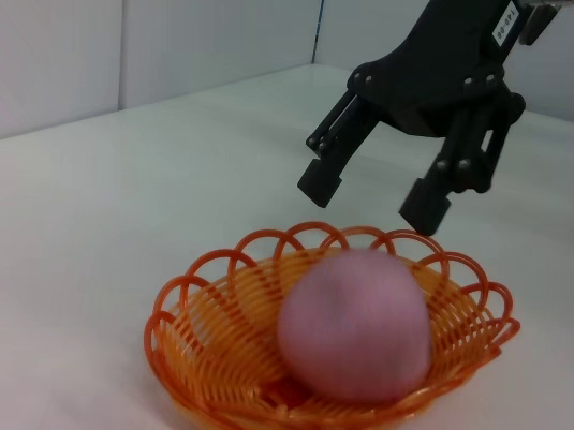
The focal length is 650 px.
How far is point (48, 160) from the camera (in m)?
0.472
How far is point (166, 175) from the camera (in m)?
0.471
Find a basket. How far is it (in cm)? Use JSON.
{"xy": [210, 338], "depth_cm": 28.0}
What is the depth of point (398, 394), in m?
0.252
